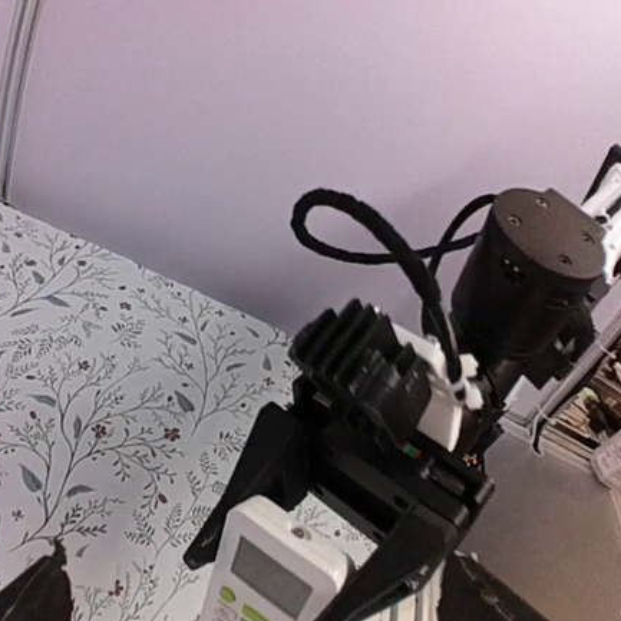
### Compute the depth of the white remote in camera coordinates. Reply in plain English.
Around 17.5 centimeters.

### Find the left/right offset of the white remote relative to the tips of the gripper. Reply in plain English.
0.9 centimeters to the right, roughly.

